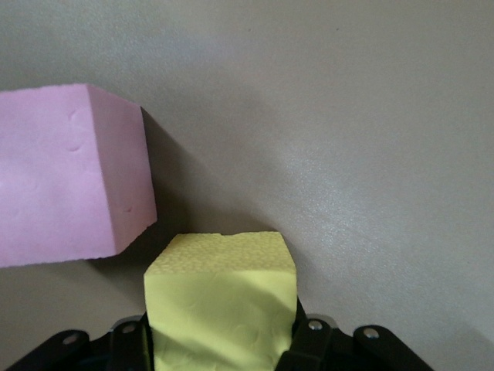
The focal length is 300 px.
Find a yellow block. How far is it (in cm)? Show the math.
Position in the image: (221, 291)
Endpoints: (146, 301), (296, 301)
Size in the image = 296 - 146 = 150 px
True size ≈ 5.8 cm
Depth = focal length · true size / size in the image = 300 · 5.8 / 150 = 11.6 cm
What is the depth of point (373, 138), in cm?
16.8
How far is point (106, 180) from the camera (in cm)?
11.0
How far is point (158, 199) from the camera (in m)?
0.167
